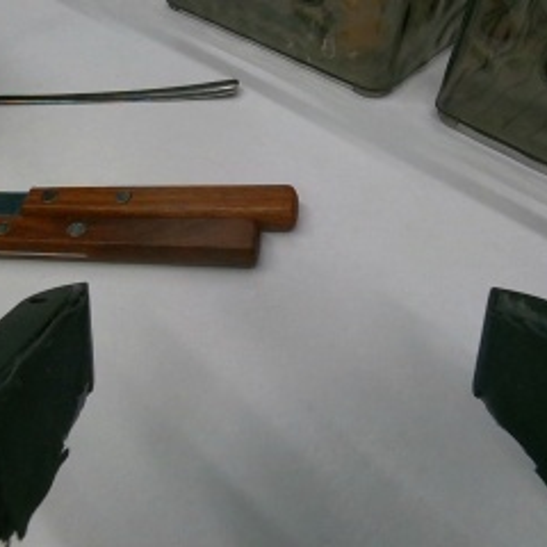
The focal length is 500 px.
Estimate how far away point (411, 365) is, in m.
0.14
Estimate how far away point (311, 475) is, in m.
0.12
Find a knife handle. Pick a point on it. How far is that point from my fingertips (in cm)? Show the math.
Where the fingertips would meet: at (273, 302), depth ≈ 11.2 cm
Knife handle: at (263, 203), depth ≈ 16.9 cm
Forward = object depth - fingertip depth = 16.9 - 11.2 = 5.7 cm
Right of the fingertips ≈ 0.1 cm
Down from the fingertips ≈ -3.0 cm
Total distance = sqrt(forward^2 + right^2 + down^2) = sqrt(5.7^2 + 0.1^2 + (-3.0)^2) = 6.4 cm
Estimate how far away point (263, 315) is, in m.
0.15
